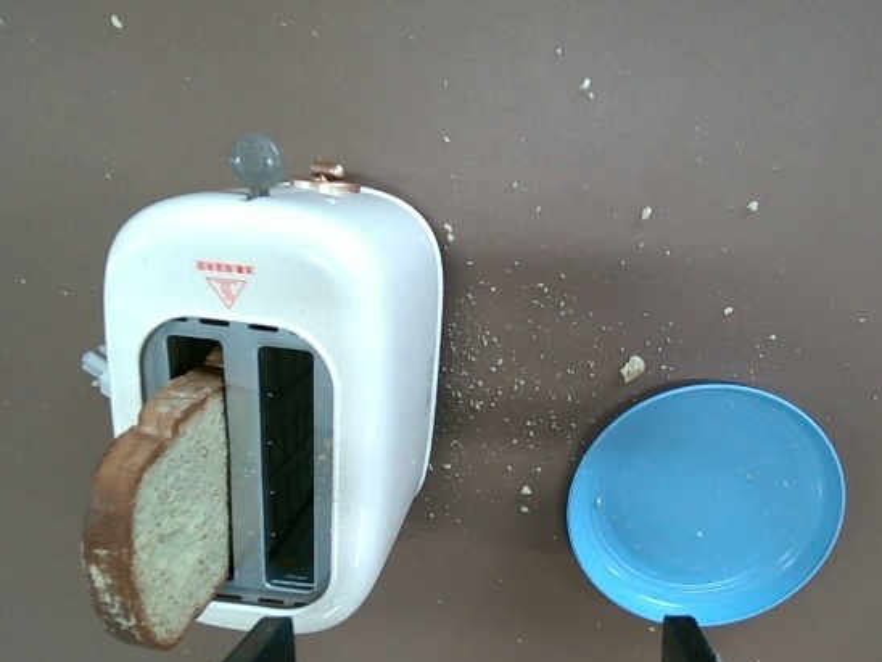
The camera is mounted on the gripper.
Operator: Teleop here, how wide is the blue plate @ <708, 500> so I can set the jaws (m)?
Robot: Roughly 0.199 meters.
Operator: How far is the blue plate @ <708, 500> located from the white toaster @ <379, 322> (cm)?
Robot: Roughly 29.8 centimeters.
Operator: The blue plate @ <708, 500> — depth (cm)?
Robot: Roughly 46.6 centimeters.
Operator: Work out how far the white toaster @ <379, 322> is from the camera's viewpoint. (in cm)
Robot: Roughly 27.8 centimeters.
